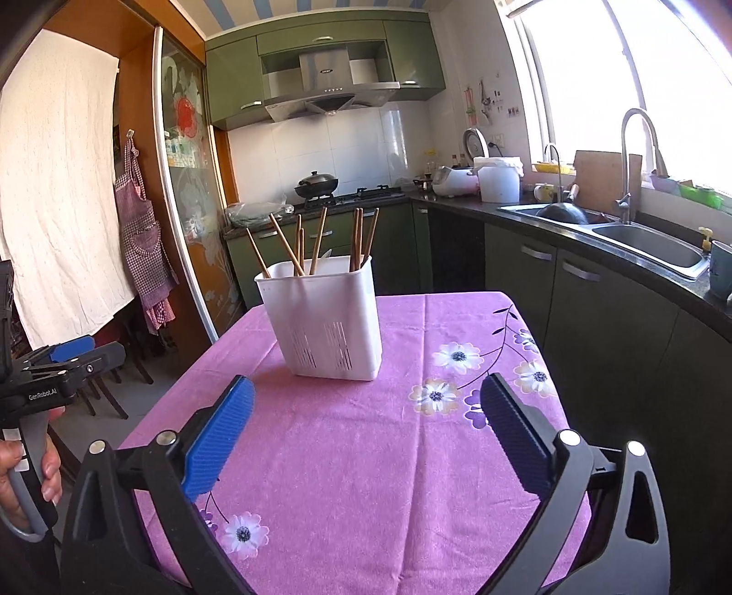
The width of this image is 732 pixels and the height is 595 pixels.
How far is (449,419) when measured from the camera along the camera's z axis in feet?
0.942

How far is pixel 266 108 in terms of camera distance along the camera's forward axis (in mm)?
1499

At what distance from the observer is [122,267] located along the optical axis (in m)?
1.011

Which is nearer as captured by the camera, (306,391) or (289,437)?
(289,437)

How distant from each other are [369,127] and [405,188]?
625mm

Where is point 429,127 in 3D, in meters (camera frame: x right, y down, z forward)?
(0.583, -1.538, 2.095)

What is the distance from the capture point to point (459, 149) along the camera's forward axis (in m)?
1.790

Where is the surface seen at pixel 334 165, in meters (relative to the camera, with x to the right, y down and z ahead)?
(-0.238, -1.123, 2.122)

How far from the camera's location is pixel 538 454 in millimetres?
62

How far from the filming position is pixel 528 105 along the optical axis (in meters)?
1.081

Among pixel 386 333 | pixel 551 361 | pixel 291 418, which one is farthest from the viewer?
pixel 551 361

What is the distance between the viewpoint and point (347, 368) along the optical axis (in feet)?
1.208

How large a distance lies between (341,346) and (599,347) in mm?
640

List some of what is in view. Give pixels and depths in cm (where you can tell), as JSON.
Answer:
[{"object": "steel sink", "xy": [650, 240]}, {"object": "chopsticks", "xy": [318, 240]}, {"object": "table", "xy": [396, 427], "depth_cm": 29.3}]

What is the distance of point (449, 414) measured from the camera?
0.295 m

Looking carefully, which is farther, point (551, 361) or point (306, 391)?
point (551, 361)

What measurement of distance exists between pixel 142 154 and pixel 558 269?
1800mm

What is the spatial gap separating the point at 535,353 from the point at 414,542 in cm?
30.3
